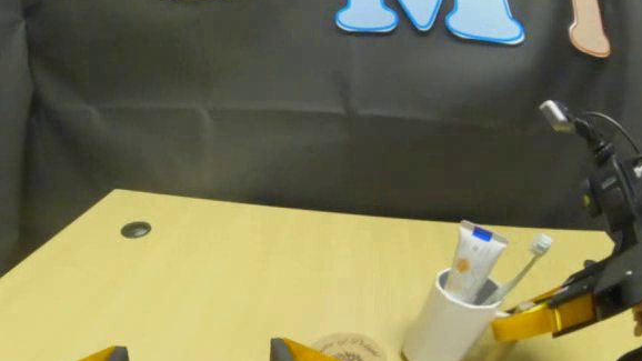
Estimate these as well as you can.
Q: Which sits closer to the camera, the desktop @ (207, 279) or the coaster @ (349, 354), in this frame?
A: The coaster is closest.
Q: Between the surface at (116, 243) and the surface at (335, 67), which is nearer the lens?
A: The nearer one is the surface at (116, 243).
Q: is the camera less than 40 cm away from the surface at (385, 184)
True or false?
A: false
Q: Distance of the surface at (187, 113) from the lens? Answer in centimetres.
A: 75.3 cm.
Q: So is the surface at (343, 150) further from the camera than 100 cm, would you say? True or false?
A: false
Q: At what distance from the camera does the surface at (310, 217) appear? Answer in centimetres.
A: Depth: 72.9 cm.
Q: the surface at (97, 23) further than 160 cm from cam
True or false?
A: false
